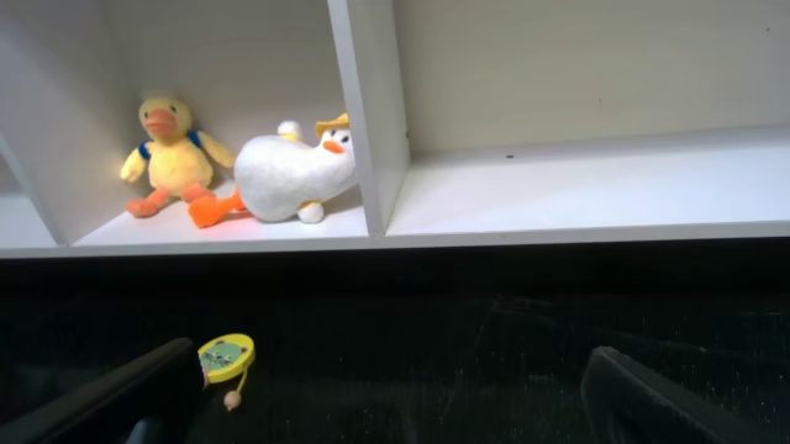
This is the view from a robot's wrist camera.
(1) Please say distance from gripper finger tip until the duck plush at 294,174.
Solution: Approximately 27.3 cm.
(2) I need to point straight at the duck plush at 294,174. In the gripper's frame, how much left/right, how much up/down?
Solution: Left 9.0 cm, down 5.2 cm.
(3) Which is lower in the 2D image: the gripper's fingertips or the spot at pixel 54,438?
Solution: The spot at pixel 54,438.
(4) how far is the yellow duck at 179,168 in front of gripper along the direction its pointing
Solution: Approximately 32.2 cm.
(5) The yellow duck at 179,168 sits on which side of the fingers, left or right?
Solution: Left.
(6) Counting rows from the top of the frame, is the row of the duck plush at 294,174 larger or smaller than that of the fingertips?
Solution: Smaller.
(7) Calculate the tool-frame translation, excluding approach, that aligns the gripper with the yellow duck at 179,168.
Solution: Left 22.9 cm, down 7.3 cm.
